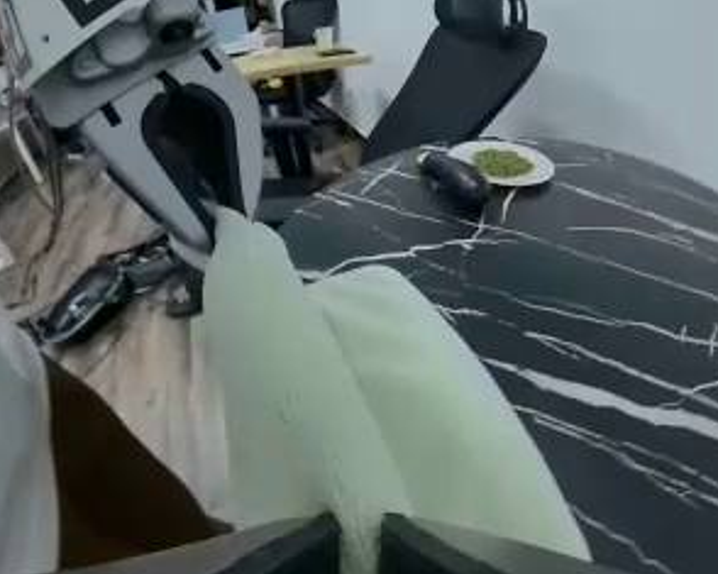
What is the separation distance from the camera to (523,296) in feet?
1.06

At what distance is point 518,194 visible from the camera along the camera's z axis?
46.8 centimetres

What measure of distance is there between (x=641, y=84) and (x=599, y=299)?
727mm

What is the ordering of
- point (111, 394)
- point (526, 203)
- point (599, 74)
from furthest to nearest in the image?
1. point (111, 394)
2. point (599, 74)
3. point (526, 203)

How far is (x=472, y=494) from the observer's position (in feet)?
0.60

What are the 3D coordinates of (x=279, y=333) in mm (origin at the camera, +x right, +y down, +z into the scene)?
(-30, 17, 136)

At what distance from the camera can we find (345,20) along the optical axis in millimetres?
2180

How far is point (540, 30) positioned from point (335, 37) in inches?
74.02

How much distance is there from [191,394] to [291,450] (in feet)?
3.86

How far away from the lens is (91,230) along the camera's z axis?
83.32 inches

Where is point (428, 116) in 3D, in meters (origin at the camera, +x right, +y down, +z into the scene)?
(0.163, -0.406, 0.841)

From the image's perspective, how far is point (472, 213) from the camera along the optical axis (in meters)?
0.44

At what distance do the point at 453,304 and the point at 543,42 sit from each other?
58.2 centimetres

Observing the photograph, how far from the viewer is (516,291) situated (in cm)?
32.9

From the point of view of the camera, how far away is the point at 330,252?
393 mm

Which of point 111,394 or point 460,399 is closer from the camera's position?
point 460,399

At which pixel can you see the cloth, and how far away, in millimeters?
(316, 377), 125 millimeters

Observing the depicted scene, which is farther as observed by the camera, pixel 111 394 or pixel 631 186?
pixel 111 394
